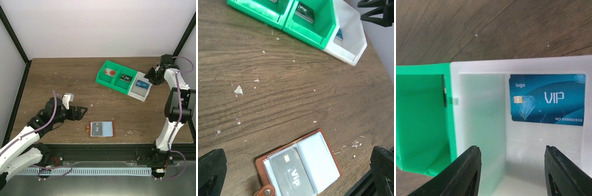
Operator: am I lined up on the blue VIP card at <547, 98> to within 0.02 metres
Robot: No.
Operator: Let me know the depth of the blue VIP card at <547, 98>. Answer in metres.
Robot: 0.177 metres.
